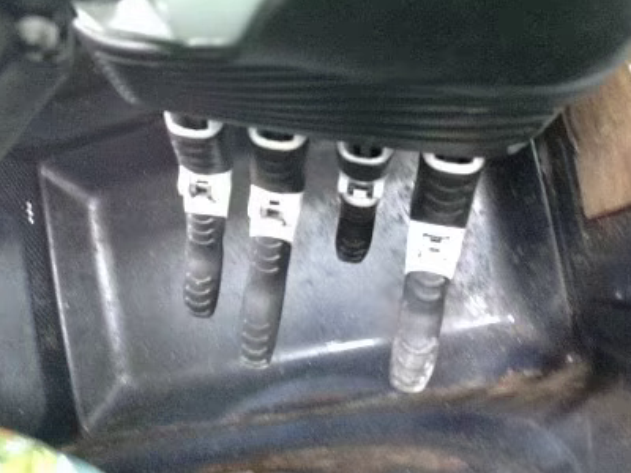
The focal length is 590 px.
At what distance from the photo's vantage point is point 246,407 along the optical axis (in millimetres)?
344

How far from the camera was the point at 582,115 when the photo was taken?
0.217 metres

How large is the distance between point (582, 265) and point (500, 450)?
0.343 feet

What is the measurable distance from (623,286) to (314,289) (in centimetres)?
19.7

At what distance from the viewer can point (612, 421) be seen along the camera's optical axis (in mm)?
181

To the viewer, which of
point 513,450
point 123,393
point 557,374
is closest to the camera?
point 513,450

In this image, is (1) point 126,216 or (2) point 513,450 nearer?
(2) point 513,450

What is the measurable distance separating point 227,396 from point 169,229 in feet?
0.393

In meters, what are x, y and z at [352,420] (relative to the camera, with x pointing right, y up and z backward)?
(0.019, -0.097, -0.300)

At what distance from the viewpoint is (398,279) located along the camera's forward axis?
1.156 ft

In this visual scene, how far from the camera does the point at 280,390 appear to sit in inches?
13.68

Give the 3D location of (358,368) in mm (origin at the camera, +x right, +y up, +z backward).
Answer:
(26, -78, -342)

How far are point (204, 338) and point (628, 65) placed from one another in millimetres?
303

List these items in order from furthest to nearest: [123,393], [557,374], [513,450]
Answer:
1. [123,393]
2. [557,374]
3. [513,450]

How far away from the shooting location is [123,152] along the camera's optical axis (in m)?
0.360

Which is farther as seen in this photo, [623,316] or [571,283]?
[571,283]

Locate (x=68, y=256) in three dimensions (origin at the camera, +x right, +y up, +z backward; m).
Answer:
(-0.163, -0.011, -0.370)

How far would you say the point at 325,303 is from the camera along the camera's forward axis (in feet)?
1.187

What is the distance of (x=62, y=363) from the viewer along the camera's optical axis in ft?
1.154

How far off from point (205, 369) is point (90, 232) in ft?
0.398

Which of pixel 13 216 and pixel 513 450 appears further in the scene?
pixel 13 216

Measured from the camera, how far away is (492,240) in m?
0.331

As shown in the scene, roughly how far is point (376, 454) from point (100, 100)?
232 mm
